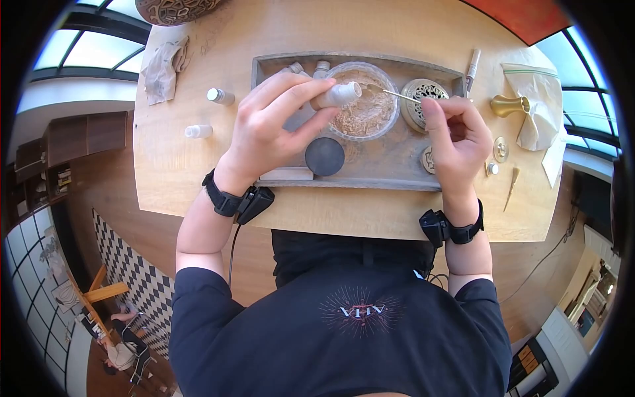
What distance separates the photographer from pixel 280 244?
0.50 metres

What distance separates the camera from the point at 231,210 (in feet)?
0.83

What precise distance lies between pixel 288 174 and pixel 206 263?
20.1cm

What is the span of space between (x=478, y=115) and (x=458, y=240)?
18.6 centimetres

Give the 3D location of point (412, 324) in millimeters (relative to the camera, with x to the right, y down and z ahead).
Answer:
(127, 157, 214)

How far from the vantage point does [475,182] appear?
278 millimetres

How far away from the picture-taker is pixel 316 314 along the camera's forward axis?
26.6cm

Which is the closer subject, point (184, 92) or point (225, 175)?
point (225, 175)

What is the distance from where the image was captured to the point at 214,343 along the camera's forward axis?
0.17 meters

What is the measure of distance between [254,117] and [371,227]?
0.798 ft

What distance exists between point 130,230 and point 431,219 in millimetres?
2183

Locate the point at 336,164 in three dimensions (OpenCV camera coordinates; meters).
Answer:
(0.024, -0.050, 0.243)

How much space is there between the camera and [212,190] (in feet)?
0.78

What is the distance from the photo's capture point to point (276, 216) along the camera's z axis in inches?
13.01

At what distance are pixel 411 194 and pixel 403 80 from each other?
178mm

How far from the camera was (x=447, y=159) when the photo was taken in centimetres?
16.5

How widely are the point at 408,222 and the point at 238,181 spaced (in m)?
0.26

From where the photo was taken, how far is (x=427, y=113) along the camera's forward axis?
156 mm

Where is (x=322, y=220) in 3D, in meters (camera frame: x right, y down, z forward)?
(0.009, 0.024, 0.324)
